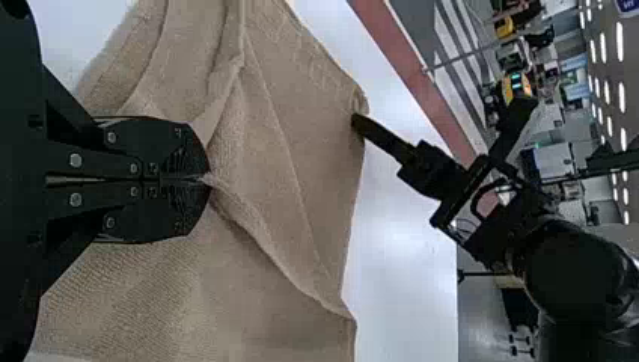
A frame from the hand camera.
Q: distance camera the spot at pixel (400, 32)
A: 320.2 cm or so.
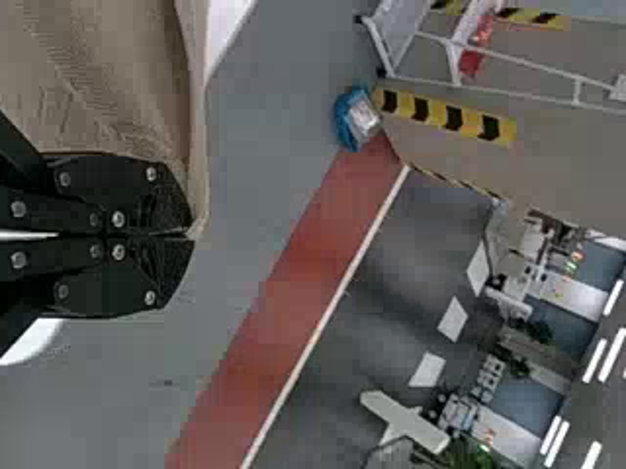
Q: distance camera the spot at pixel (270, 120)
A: 182.0 cm or so.
